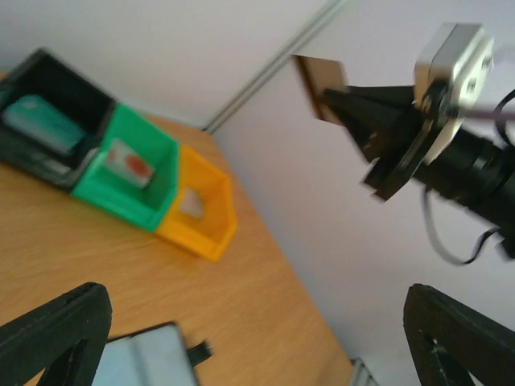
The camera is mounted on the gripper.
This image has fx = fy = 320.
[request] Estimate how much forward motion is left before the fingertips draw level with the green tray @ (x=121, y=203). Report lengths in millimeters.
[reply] Close to 301 millimeters.
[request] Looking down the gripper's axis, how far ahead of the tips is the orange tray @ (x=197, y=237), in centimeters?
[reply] About 34.2 centimeters, forward only.
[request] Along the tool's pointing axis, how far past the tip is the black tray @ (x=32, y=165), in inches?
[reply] Still 10.4 inches.
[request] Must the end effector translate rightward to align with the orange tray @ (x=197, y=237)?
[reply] No.
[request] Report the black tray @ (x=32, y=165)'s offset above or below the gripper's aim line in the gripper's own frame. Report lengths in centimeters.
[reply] In the tool frame, the vertical correction needed to align with the black tray @ (x=32, y=165) is 6.0 centimeters down.
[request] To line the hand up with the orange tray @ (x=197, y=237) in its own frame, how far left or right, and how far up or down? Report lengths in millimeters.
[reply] Shift 97 millimeters to the left and 212 millimeters down.
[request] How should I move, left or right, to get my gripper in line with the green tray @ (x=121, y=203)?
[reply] For the green tray @ (x=121, y=203), it's left.
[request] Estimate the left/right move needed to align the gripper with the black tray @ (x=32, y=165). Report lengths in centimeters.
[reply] My estimate is 26.4 centimeters to the left.
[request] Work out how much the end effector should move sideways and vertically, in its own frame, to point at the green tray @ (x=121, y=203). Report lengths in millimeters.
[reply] In the tool frame, pointing the fingers straight at the green tray @ (x=121, y=203) calls for a shift of 187 millimeters to the left and 128 millimeters down.
